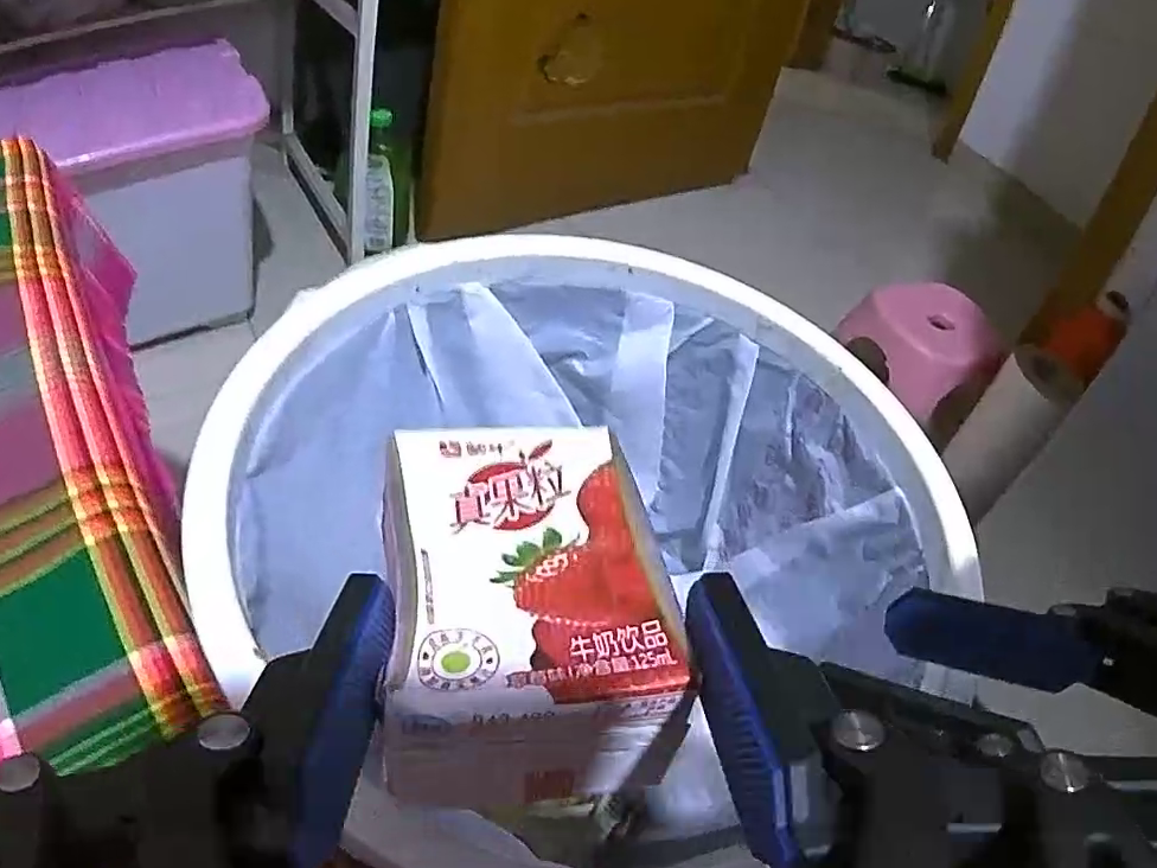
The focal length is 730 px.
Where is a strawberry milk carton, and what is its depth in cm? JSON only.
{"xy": [536, 670], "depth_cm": 10.6}
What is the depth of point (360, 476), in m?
0.261
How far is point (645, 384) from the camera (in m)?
0.309
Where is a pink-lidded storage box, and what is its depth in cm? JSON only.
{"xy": [153, 135], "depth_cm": 68.6}
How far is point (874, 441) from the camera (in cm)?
25.1
